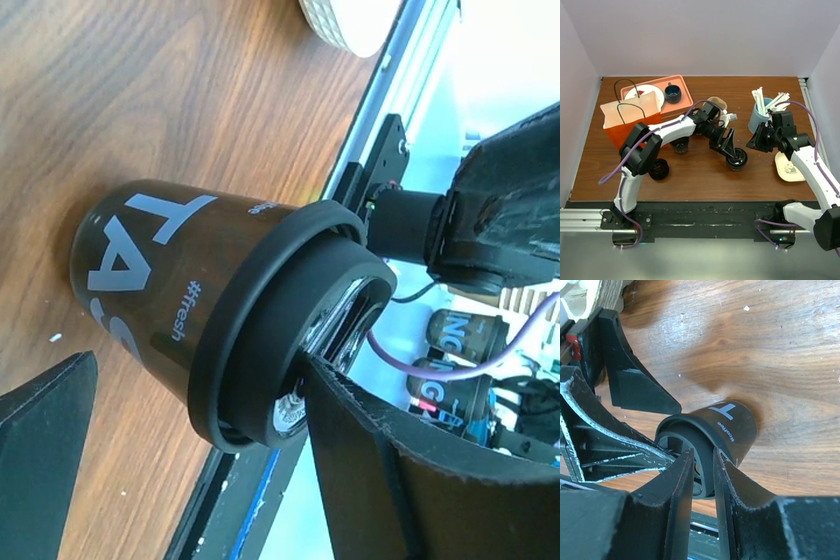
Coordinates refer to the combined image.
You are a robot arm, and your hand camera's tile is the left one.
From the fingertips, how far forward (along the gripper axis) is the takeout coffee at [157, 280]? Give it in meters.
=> Approx. 0.017 m.
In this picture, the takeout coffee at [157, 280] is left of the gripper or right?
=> Left.
